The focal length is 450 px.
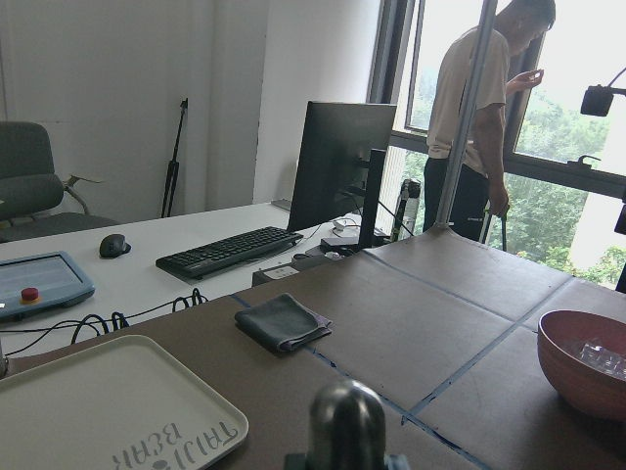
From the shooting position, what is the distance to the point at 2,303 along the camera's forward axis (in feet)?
2.900

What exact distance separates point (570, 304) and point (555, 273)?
0.183 meters

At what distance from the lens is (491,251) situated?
1278 millimetres

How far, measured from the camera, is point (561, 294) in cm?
105.3

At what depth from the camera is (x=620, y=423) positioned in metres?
0.631

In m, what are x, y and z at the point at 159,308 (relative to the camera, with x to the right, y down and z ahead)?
(-0.330, 0.153, 0.979)

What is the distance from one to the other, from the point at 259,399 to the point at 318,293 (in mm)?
336

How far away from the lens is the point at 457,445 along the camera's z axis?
567 mm

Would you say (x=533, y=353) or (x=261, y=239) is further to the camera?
(x=261, y=239)

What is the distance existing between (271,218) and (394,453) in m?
1.169

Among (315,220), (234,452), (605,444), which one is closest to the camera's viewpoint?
(234,452)

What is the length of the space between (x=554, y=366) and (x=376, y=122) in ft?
2.888

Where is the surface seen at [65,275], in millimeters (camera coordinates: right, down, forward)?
(-558, 85, 1022)

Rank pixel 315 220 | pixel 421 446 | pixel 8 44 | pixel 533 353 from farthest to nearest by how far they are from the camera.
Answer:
pixel 8 44
pixel 315 220
pixel 533 353
pixel 421 446

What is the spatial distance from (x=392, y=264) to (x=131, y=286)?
24.26 inches

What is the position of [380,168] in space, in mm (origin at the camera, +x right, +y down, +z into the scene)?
(187, -193, 1280)

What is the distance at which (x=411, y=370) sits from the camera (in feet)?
2.301

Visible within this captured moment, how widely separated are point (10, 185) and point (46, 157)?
24.3 centimetres

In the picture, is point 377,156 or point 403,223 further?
point 403,223

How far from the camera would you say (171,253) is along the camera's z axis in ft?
4.150

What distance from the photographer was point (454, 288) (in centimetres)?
100.9

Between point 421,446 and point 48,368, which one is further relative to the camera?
point 48,368

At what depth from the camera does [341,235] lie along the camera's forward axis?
1.495 m
